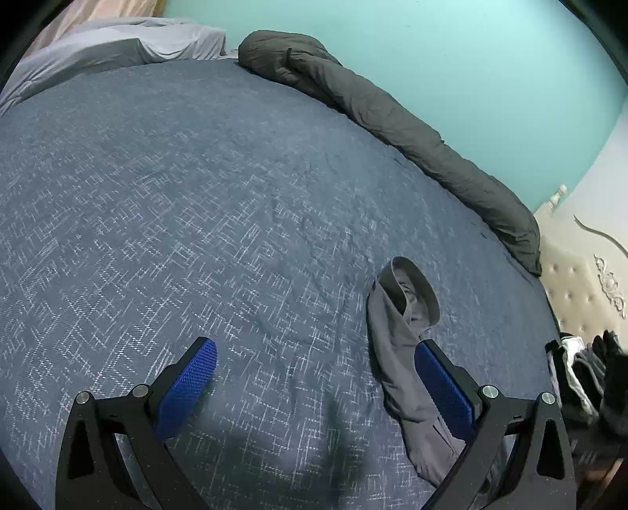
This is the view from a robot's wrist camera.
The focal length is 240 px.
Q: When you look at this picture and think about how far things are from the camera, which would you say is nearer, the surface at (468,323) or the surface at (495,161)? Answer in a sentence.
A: The surface at (468,323) is closer.
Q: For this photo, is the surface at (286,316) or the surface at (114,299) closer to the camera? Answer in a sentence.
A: The surface at (114,299) is closer.
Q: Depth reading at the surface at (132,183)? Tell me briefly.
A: Estimated at 19.0 cm.
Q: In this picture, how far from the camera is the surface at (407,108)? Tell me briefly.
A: Close to 94.7 cm.
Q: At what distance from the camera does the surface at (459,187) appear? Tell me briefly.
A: 82.8 cm.
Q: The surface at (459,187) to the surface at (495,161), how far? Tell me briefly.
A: About 50.7 cm.
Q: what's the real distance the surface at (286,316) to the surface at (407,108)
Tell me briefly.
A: About 120.5 cm apart.
